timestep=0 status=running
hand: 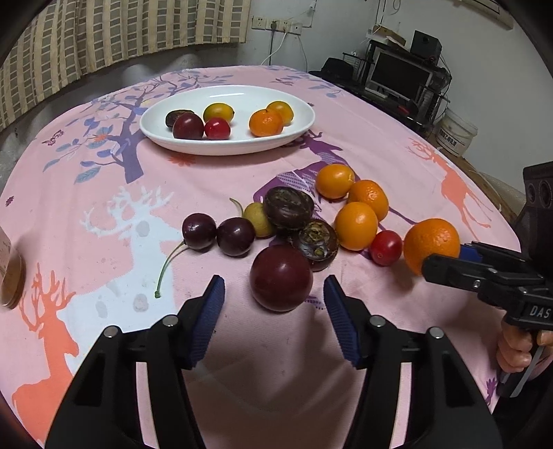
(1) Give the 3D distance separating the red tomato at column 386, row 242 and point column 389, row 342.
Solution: 10.8 centimetres
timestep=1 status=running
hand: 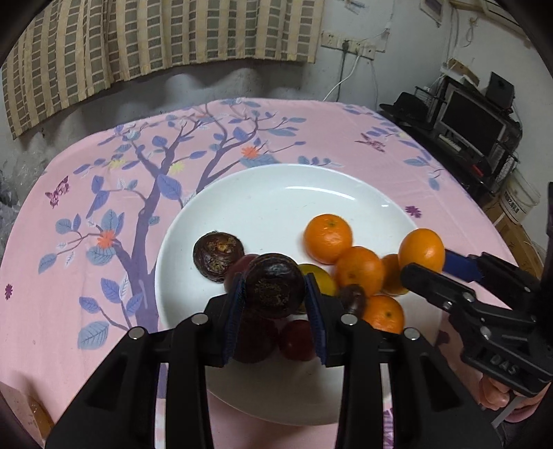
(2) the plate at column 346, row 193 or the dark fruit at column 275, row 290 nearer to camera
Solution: the dark fruit
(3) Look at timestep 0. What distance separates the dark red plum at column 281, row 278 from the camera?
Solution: 11.5 centimetres
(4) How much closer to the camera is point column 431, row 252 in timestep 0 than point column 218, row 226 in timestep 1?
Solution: 9.9 centimetres
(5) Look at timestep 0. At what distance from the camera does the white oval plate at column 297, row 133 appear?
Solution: 22.3 centimetres
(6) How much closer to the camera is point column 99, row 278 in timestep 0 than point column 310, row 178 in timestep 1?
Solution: 12.7 centimetres
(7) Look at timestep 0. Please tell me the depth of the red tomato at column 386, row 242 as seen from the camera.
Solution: 15.3 centimetres
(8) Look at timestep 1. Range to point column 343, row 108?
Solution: 49.0 centimetres
